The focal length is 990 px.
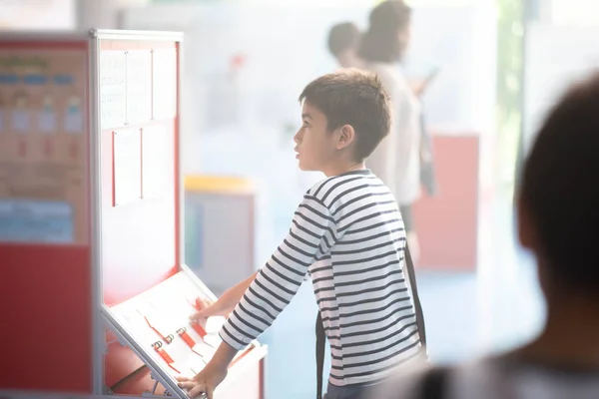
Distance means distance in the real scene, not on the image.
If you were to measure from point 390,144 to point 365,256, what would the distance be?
2.19m

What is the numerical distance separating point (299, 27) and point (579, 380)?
242 inches

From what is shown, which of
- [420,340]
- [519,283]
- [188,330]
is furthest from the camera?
[519,283]

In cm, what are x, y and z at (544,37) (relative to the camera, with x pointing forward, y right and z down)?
(616, 153, -102)

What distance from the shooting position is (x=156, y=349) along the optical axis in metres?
2.37

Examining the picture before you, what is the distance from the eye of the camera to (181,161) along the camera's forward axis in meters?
2.80

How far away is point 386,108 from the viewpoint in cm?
226

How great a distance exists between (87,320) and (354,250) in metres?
0.70

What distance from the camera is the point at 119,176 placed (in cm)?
240

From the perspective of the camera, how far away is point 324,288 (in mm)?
2105

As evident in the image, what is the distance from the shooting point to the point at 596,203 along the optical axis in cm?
80

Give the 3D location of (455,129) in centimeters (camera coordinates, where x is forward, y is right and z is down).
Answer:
(675, 107, -48)

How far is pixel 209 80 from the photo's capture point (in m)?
7.03

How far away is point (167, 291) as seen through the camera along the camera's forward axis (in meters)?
2.64

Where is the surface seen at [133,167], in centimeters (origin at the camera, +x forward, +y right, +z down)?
(247, -42, -8)

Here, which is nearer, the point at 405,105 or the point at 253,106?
the point at 405,105

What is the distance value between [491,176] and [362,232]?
5.76 m

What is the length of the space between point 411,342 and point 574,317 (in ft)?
4.25

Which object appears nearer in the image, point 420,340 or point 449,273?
point 420,340

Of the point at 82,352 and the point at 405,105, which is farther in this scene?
the point at 405,105

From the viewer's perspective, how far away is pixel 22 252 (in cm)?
241

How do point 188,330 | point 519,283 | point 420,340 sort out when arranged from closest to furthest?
point 420,340, point 188,330, point 519,283

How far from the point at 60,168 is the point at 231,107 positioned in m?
4.70
